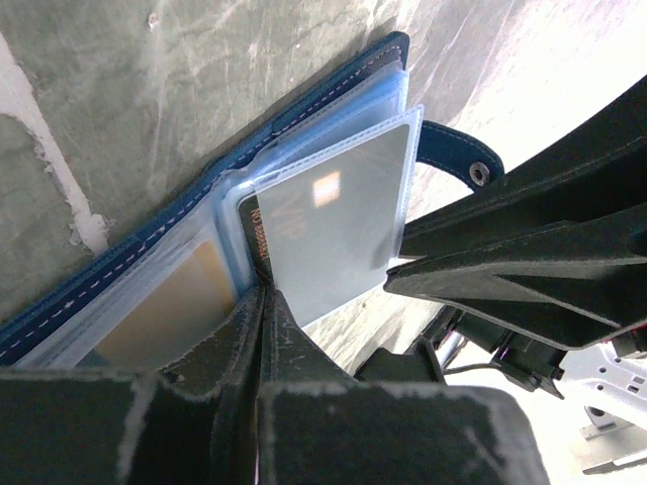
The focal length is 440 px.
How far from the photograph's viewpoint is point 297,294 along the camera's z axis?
6.19 inches

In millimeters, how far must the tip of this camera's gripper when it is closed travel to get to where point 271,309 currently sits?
32

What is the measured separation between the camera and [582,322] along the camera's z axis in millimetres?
174

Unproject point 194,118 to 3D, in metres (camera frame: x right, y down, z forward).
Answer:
(-0.028, -0.027, 0.092)

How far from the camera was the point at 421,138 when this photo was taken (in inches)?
6.62

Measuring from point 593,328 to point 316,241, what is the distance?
11.1 cm

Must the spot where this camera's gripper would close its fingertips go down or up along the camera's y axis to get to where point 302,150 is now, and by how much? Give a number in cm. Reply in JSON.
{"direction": "up", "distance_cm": 4.3}

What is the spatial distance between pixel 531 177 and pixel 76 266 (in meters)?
0.141

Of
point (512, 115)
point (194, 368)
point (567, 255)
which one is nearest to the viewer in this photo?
point (194, 368)

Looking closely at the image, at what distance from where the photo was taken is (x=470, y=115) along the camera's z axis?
0.785 feet

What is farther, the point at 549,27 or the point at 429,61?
the point at 549,27

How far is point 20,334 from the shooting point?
80 mm

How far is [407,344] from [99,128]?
0.441 meters

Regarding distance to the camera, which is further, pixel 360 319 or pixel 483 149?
pixel 360 319

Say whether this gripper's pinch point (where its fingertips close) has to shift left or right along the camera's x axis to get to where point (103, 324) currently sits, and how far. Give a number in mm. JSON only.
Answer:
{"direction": "left", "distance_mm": 29}

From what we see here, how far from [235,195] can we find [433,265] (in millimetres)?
81

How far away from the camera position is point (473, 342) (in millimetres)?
574

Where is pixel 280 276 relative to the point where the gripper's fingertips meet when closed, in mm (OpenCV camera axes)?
(6, -7, -5)

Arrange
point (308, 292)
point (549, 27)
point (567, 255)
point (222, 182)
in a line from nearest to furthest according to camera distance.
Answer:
point (222, 182), point (567, 255), point (308, 292), point (549, 27)

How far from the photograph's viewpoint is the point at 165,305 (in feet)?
0.350

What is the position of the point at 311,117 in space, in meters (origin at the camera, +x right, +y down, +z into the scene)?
(-0.003, -0.034, 0.118)

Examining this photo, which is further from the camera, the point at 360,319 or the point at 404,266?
the point at 360,319

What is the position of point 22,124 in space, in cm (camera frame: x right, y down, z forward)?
(-4.8, -1.9, 6.5)

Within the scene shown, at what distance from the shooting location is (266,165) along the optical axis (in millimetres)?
111

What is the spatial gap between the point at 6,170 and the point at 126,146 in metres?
0.022

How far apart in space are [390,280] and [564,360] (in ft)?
1.399

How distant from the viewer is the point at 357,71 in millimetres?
126
